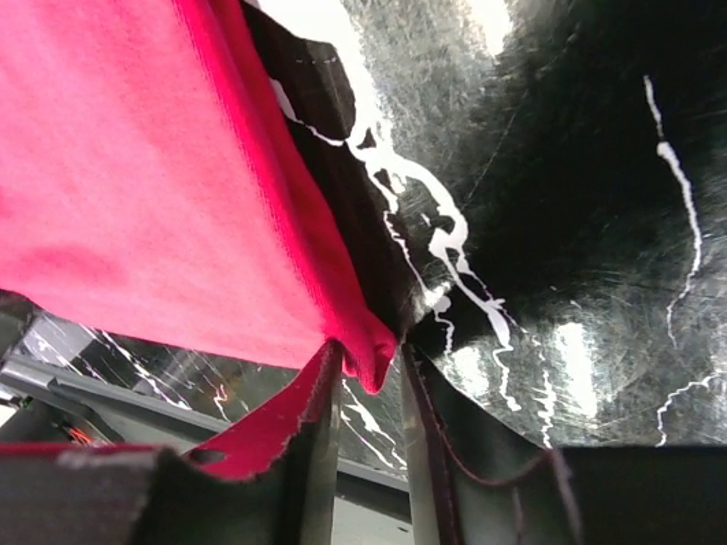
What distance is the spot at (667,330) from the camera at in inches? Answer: 3.9 in
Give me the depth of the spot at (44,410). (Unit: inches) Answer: 19.0 in
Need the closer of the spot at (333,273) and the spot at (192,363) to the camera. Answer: The spot at (333,273)
